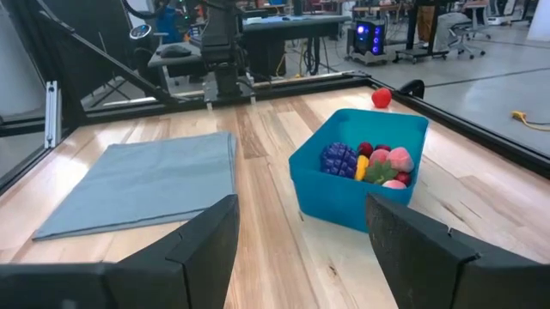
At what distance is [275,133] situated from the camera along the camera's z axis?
1.730ft

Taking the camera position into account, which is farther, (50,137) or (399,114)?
(50,137)

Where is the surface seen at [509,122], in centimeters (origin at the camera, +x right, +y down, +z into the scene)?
(202.3, -28.8, 238.1)

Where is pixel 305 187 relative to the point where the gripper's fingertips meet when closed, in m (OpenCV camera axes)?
(0.021, 0.016, 0.188)

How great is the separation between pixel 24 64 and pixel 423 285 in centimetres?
427.5

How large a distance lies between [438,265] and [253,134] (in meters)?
0.48

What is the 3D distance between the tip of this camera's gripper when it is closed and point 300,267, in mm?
175

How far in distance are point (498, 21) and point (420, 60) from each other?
6.684 feet

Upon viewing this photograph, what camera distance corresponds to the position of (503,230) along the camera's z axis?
11.00 inches

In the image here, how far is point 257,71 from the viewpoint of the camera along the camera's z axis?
3.660 feet

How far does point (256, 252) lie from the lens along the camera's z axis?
279mm

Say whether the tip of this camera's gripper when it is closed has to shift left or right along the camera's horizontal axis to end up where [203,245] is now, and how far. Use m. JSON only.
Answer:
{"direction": "left", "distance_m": 0.028}

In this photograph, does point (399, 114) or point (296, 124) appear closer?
point (399, 114)

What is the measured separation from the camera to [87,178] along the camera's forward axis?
0.42m

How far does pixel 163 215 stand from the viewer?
33.7cm

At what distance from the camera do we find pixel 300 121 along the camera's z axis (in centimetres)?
56.9

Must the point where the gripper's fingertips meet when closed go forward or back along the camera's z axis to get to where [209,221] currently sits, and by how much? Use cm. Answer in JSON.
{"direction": "back", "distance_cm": 3.0}

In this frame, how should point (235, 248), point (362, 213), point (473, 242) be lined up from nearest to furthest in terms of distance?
point (473, 242), point (235, 248), point (362, 213)

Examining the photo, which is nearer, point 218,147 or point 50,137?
point 218,147

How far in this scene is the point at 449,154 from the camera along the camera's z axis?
16.36 inches

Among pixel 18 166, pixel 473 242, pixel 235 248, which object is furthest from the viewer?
pixel 18 166

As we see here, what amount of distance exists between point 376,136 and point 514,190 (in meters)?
0.17

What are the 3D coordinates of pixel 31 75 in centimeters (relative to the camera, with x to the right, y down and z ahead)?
(-278.3, -91.8, 313.4)

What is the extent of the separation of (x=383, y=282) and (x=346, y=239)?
5.5 cm

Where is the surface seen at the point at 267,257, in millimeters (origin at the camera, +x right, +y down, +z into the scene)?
(-8, 100, 274)

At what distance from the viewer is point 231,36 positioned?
2.003 feet

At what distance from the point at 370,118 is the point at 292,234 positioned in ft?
0.71
